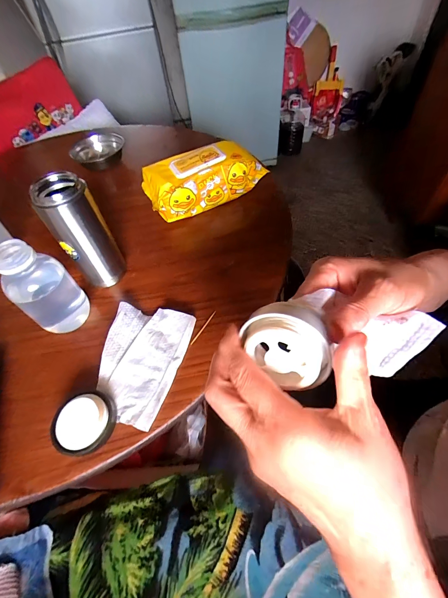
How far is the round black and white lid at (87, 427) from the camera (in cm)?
30.2
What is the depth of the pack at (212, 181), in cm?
53.4
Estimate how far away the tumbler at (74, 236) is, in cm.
39.1
